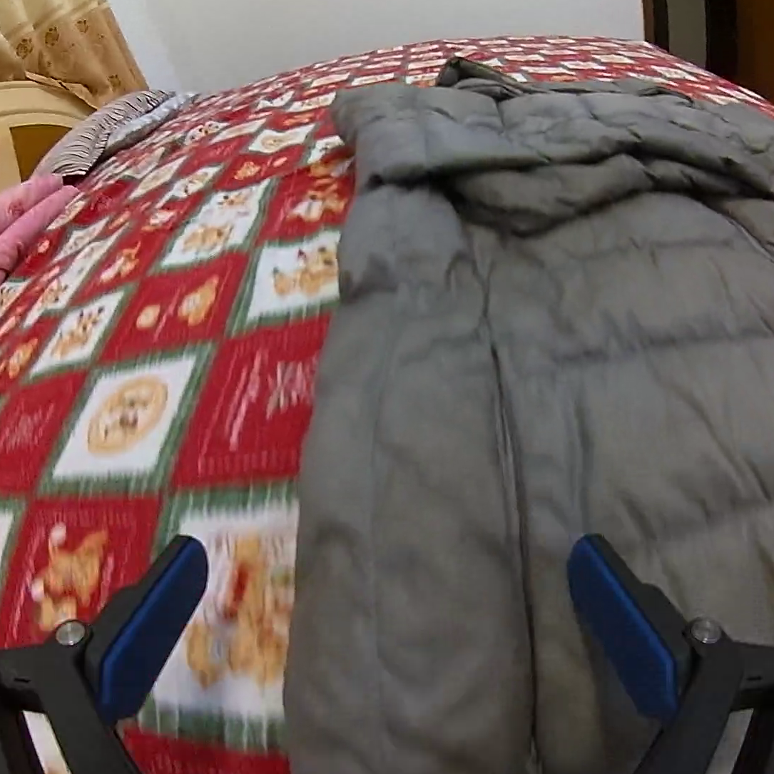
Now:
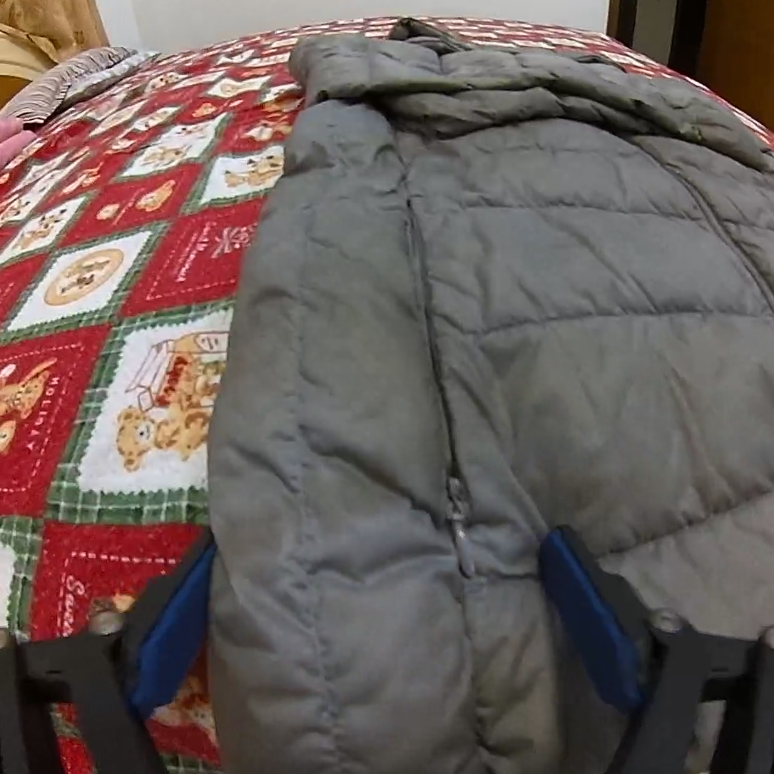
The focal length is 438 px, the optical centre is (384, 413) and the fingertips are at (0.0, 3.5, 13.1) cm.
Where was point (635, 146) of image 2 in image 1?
[731, 222]
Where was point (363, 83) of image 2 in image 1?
[421, 163]
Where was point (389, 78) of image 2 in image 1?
[451, 155]
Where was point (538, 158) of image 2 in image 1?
[638, 269]
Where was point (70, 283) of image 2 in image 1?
[113, 423]
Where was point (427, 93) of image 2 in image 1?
[498, 173]
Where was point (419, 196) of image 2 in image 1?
[504, 341]
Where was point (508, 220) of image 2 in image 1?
[613, 387]
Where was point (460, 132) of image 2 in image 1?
[542, 228]
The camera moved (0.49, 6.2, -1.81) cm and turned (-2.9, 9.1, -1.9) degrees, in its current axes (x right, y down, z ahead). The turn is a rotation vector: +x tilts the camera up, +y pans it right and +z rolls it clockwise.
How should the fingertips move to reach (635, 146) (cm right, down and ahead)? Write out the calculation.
Same point in image 1: (731, 222)
Lens distortion: too large to triangulate
Depth by eye ~ 20.3 cm
Right of the camera ~ 15.8 cm
Down from the camera ~ -16.8 cm
Offset = (right, down, depth) - fingertips = (15.8, -16.8, 20.3) - (0.0, 3.5, 13.1) = (15.8, -20.3, 7.2) cm
If I closed now, would that point be between the fingertips? no
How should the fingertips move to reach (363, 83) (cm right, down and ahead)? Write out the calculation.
Same point in image 1: (421, 163)
Lens distortion: too large to triangulate
Depth by eye ~ 21.3 cm
Right of the camera ~ -1.3 cm
Down from the camera ~ -20.3 cm
Offset = (right, down, depth) - fingertips = (-1.3, -20.3, 21.3) - (0.0, 3.5, 13.1) = (-1.3, -23.8, 8.2) cm
If I closed now, would that point be between the fingertips? no
